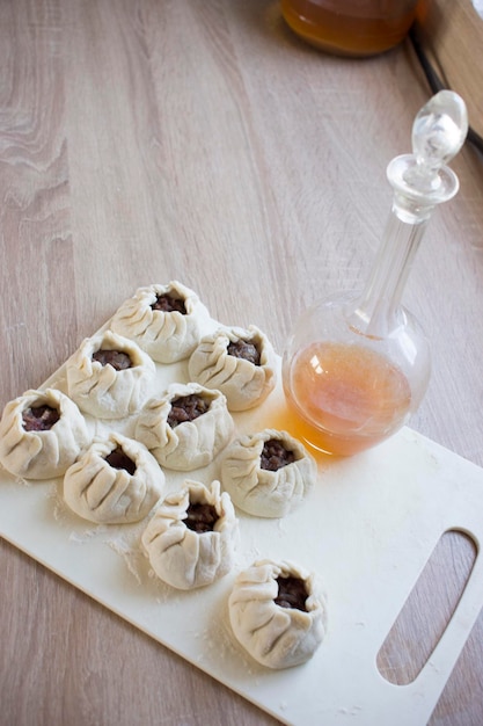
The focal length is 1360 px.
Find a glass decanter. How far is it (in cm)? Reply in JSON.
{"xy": [373, 327], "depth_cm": 89.8}
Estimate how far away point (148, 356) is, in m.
0.956
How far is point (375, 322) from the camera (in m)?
0.896
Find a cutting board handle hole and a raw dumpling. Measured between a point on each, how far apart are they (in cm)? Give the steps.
Cutting board handle hole: pixel (427, 609), depth ≈ 87.5 cm
Raw dumpling: pixel (192, 536), depth ≈ 83.1 cm
Difference across the image ≈ 15.8 cm
Depth difference = 87.5 − 83.1 = 4.4 cm
Distance = √(difference across the image² + depth difference²) = √(15.8² + 4.4²) = 16.4 cm
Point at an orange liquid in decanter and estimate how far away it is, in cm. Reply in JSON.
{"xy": [345, 397], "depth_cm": 90.0}
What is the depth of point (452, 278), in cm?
109.7
